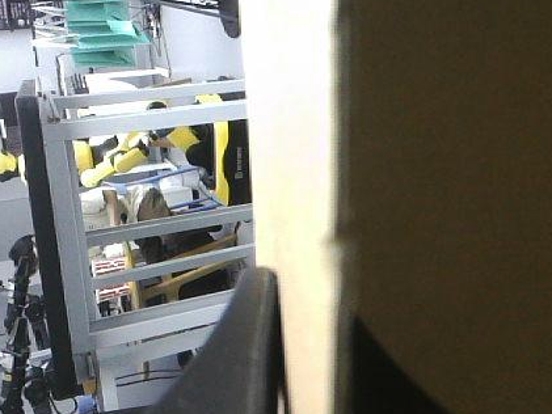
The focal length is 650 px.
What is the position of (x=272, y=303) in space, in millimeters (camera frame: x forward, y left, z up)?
(103, 1, -15)

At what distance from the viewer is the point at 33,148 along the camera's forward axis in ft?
4.203

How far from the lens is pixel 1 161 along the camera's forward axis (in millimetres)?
3563

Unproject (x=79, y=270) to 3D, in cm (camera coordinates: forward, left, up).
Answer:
(141.2, 41.9, -13.4)

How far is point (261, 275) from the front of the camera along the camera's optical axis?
0.113 metres

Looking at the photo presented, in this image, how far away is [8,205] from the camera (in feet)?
13.842

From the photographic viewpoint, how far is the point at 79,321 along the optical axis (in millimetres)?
1451

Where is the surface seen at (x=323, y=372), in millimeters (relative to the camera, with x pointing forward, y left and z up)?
(83, -6, -20)

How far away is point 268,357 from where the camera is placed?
9.0cm

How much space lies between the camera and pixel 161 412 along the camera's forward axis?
0.076 m

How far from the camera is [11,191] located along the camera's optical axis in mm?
4220

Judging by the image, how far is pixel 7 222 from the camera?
4242 mm
